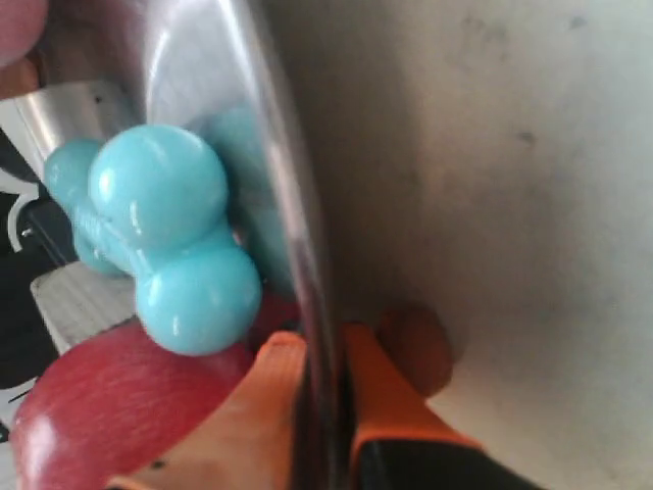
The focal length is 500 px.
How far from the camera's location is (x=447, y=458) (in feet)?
0.217

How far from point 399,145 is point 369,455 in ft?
0.178

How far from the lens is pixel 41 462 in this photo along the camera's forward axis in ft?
0.344

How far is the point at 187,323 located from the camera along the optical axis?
11.1 cm

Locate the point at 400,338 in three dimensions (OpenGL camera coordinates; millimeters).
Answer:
(16, -25, -108)

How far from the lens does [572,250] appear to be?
0.076 metres

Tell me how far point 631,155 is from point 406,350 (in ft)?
0.194

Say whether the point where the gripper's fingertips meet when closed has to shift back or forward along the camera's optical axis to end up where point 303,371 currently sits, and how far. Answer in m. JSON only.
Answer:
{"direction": "back", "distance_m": 0.026}

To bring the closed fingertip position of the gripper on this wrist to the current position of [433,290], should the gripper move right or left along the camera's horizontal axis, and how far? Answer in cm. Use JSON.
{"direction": "right", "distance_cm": 2.3}

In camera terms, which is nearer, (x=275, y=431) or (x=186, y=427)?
(x=275, y=431)

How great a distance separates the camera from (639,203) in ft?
0.217

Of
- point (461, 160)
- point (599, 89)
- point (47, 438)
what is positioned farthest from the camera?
point (47, 438)

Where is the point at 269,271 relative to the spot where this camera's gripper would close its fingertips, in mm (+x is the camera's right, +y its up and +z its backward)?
(-14, 20, -8)

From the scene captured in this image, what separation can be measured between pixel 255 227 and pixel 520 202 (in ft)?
0.220

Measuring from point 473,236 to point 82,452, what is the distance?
0.090 m

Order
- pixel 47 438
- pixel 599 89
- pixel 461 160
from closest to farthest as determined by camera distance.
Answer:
pixel 599 89, pixel 461 160, pixel 47 438

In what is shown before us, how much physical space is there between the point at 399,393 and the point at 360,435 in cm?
1.2

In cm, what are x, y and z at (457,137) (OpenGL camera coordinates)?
(2.2, 1.4, -8.4)

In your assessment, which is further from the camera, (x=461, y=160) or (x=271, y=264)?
(x=271, y=264)

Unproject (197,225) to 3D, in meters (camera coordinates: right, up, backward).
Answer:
(-0.029, 0.000, -0.115)

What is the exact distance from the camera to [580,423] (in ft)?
0.292

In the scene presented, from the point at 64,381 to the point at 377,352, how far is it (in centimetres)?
7.4

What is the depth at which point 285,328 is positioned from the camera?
0.369 feet

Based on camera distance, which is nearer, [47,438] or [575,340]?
[575,340]

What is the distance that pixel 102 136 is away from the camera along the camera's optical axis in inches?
7.26

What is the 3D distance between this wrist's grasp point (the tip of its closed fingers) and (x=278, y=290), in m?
0.021

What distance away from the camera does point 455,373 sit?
0.362ft
